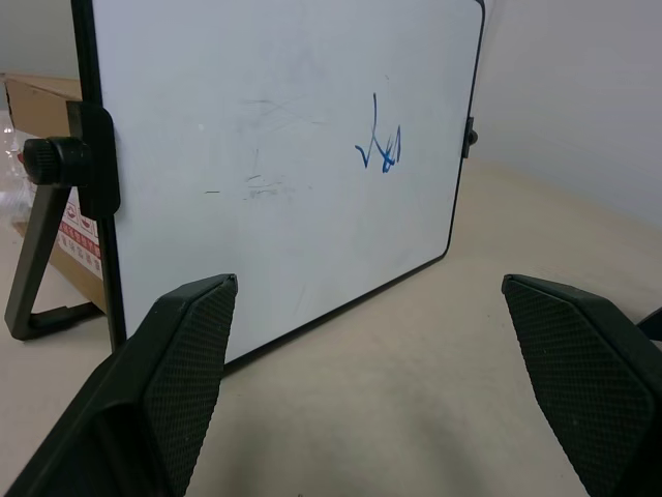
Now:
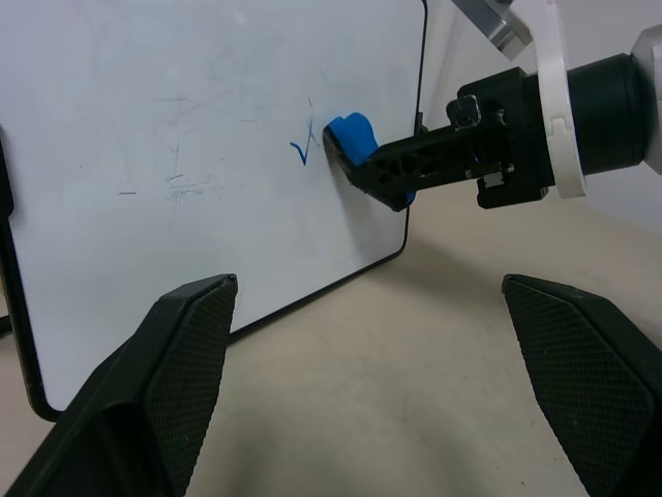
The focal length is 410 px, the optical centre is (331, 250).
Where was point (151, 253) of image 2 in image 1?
[229, 249]
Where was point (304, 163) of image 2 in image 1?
[366, 166]
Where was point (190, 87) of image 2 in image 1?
[272, 90]
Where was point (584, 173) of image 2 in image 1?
moved
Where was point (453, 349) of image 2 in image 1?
[505, 353]
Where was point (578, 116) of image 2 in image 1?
moved
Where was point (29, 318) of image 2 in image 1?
[123, 309]
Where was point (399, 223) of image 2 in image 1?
[444, 226]
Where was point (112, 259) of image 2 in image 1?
[195, 254]
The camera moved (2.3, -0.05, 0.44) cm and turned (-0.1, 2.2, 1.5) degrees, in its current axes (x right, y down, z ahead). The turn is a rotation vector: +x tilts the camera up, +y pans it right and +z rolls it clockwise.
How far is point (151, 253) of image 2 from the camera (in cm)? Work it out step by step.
Same point in image 1: (229, 249)
Lens distortion: small
Corrected for the turn = (229, 249) rotated by (0.1, -2.2, -1.5) degrees = (212, 251)
Shift in x = 212 - 151 = 61 px
Pixels from centre = 212 - 331 = -119 px
Depth = (focal length · move right - pixels from centre · move ahead) / shift = (410 · 2.3 - (-119) · 0.44) / 61 = (943 - (-52.36)) / 61 = 995.36 / 61 = 16.3 cm
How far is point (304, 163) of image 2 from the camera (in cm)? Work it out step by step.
Same point in image 1: (366, 166)
Lens distortion: small
Corrected for the turn = (366, 166) rotated by (0.1, -2.2, -1.5) degrees = (348, 165)
Shift in x = 348 - 304 = 44 px
Pixels from centre = 348 - 331 = 17 px
Depth = (focal length · move right - pixels from centre · move ahead) / shift = (410 · 2.3 - 17 · 0.44) / 44 = (943 - 7.48) / 44 = 935.52 / 44 = 21.3 cm
